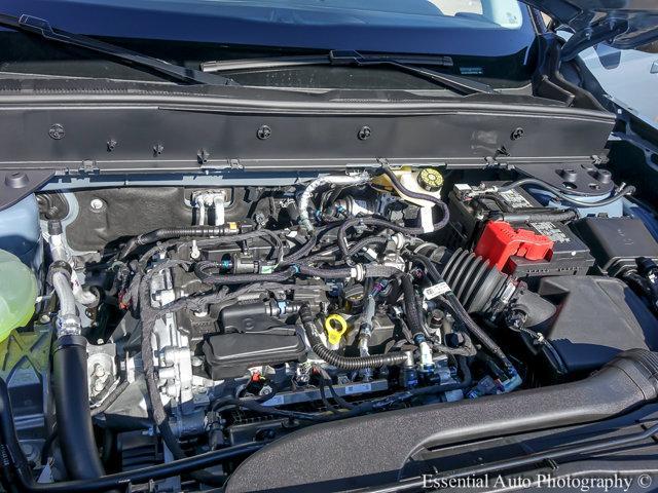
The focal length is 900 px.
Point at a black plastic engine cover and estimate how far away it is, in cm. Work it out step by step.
Position in the image: (596, 320)
Edge pixels: (539, 293), (657, 339)
Apparent size = sqrt((657 - 539)^2 + (339 - 293)^2) = 127 px
Physical size ≈ 21.2 cm
Depth = focal length * physical size / apparent size = 900 * 21.2 / 127 = 150.2 cm
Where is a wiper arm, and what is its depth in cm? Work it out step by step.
Position in the image: (360, 61)
Edge pixels: (204, 63), (491, 87)
Apparent size = sqrt((491 - 204)^2 + (87 - 63)^2) = 288 px
Physical size ≈ 54.3 cm
Depth = focal length * physical size / apparent size = 900 * 54.3 / 288 = 169.7 cm
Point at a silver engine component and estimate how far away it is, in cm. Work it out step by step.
Position in the image: (176, 365)
Edge pixels: (157, 274), (192, 432)
Apparent size = sqrt((192 - 157)^2 + (432 - 274)^2) = 162 px
Physical size ≈ 24.9 cm
Depth = focal length * physical size / apparent size = 900 * 24.9 / 162 = 138.3 cm
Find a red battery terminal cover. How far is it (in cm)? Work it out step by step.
Position in the image: (511, 244)
Edge pixels: (477, 242), (552, 247)
Apparent size = sqrt((552 - 477)^2 + (247 - 242)^2) = 75 px
Physical size ≈ 13.1 cm
Depth = focal length * physical size / apparent size = 900 * 13.1 / 75 = 157.2 cm
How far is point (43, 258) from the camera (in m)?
1.55
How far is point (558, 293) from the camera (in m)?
1.54
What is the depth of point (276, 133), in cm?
153.5
